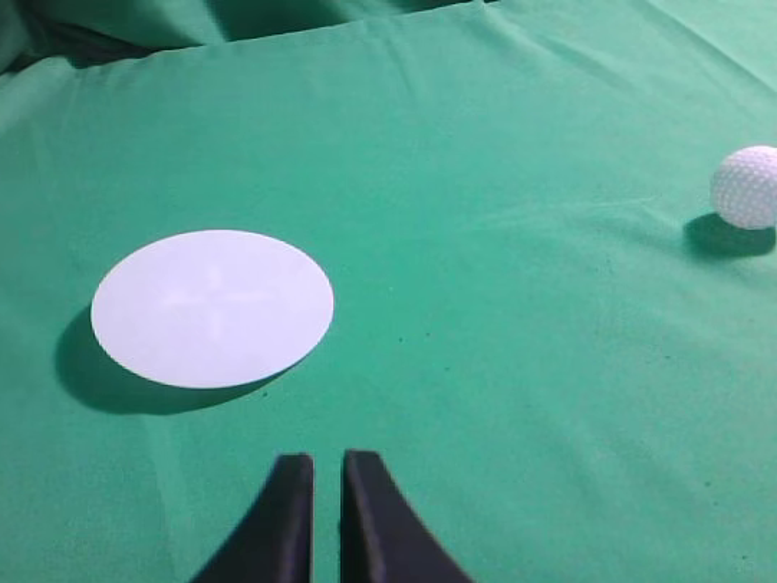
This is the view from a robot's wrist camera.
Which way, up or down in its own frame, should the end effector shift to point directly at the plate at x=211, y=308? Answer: down
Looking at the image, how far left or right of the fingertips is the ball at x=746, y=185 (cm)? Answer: right by 19.5 cm
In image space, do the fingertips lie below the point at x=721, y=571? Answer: no
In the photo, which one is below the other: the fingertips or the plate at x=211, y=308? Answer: the fingertips
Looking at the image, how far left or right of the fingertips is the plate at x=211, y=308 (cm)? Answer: left by 5.6 cm
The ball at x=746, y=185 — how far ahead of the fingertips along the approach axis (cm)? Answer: 23.1 cm
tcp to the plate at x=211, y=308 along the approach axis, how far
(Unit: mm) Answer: 224 mm
